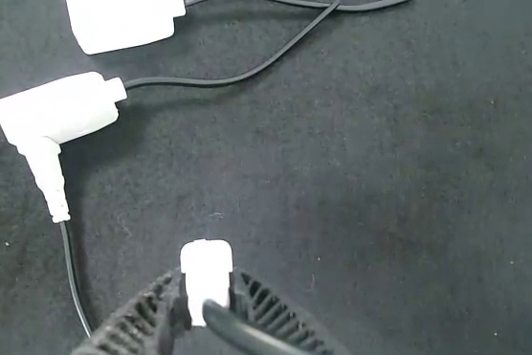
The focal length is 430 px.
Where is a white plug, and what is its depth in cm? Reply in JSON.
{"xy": [207, 261], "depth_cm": 12.7}
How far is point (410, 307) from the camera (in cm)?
22.1
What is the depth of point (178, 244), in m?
0.214
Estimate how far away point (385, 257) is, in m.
0.223
